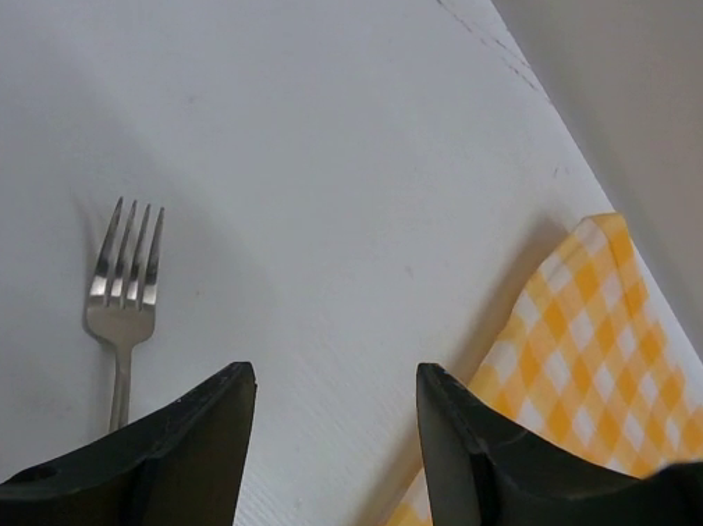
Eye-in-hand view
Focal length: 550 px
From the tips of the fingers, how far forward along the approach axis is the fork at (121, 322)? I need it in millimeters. 53 mm.
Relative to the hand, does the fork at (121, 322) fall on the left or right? Left.
